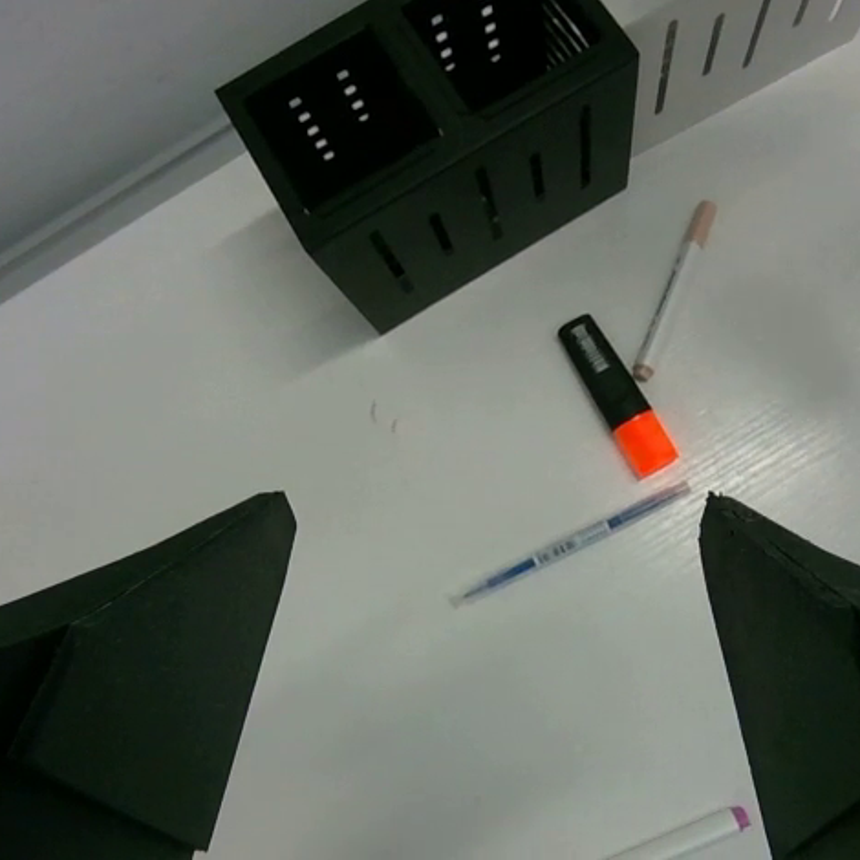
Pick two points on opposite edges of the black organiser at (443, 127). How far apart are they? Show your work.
True size ~ 18.6 cm
Edges: (287, 219), (615, 22)
Apparent size = sqrt((615 - 287)**2 + (219 - 22)**2) = 383 px
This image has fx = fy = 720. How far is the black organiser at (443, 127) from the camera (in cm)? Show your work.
Depth = focal length * true size / apparent size = 720 * 18.6 / 383 = 35.0 cm
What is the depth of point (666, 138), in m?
0.472
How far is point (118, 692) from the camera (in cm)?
8.8
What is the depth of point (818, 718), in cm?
9.0
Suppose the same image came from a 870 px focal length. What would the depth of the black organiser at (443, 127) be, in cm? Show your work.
Depth = focal length * true size / apparent size = 870 * 18.6 / 383 = 42.3 cm
